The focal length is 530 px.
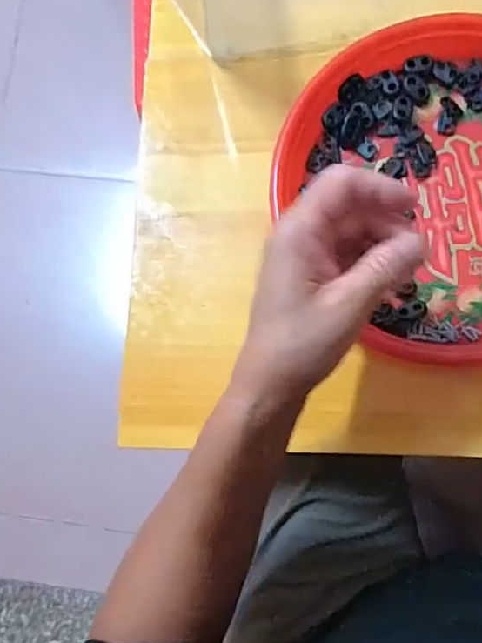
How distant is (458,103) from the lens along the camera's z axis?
37.3 cm

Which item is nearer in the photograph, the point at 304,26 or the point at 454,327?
the point at 454,327

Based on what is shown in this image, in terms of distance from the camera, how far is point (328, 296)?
24.6 cm

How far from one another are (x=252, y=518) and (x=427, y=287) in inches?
7.52

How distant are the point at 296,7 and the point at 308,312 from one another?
28.0 centimetres

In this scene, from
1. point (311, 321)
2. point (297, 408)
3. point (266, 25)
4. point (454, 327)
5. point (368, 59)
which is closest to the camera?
point (311, 321)

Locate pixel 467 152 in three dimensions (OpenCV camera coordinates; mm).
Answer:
(165, -119, 366)

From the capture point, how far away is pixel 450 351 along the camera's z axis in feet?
1.116

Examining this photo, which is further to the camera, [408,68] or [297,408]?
[408,68]

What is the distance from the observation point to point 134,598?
0.990ft

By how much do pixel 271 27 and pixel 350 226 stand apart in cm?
22.4

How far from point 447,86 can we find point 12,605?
971 mm

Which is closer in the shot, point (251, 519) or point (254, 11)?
point (251, 519)

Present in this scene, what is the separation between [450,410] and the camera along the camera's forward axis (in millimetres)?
349

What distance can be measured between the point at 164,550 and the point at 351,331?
0.535 ft

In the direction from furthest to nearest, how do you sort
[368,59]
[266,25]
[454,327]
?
[266,25], [368,59], [454,327]

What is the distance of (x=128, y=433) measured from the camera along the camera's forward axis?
1.247ft

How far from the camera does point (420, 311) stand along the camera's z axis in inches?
13.61

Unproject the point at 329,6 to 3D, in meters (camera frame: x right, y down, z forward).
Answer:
(0.072, -0.231, 0.410)

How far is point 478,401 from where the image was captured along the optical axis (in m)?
0.343

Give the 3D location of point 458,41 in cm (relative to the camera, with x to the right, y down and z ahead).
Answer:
(15.8, -19.6, 37.1)

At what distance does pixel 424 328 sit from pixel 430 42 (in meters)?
0.203

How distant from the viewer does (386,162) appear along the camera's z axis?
14.75 inches
